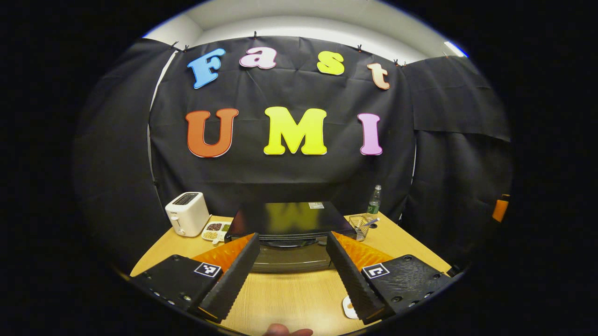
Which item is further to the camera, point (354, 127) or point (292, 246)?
point (354, 127)

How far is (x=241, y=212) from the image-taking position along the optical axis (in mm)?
403

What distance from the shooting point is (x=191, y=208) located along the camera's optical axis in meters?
0.46

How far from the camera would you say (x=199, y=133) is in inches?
25.28

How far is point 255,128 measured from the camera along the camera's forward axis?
27.90 inches

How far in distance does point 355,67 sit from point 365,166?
76.6 centimetres

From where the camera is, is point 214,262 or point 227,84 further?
point 227,84

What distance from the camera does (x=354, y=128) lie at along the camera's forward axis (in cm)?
77.0

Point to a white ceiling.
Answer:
[303,11]

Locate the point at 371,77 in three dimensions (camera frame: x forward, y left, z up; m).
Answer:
(0.721, -0.494, 0.730)

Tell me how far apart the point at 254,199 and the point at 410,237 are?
79.0cm

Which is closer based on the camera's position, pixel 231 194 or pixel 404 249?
pixel 404 249

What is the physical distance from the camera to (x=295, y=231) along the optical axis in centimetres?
32.5

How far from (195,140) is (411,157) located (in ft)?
4.44

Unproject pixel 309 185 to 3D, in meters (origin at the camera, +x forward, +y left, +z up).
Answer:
(0.782, -0.058, -0.083)

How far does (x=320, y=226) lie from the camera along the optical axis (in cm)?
34.7

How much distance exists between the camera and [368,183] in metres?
0.83

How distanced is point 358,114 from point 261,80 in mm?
593
